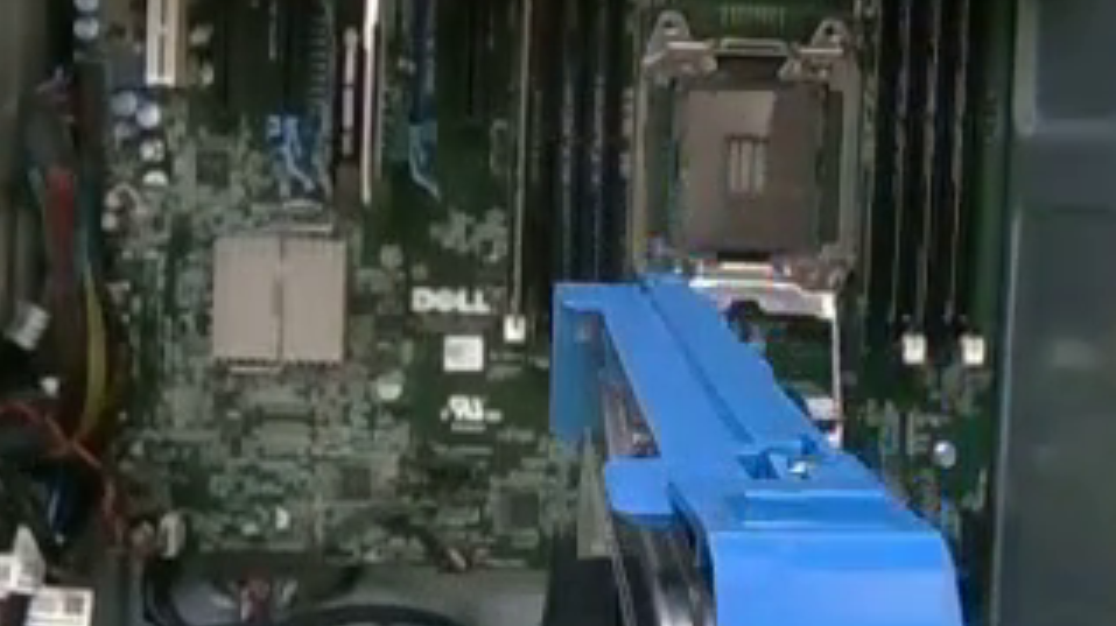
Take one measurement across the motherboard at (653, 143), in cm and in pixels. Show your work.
Actual span ≈ 30.7 cm
Edge pixels: (103, 143), (998, 143)
Span in pixels = 998 - 103 = 895 px
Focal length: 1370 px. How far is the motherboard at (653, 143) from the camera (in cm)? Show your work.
Depth = focal length * actual span / span in pixels = 1370 * 30.7 / 895 = 47.0 cm
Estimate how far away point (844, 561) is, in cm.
10.9
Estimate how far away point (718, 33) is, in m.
0.472
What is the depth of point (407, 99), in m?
0.463
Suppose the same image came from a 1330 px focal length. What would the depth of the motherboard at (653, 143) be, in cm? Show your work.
Depth = focal length * actual span / span in pixels = 1330 * 30.7 / 895 = 45.6 cm
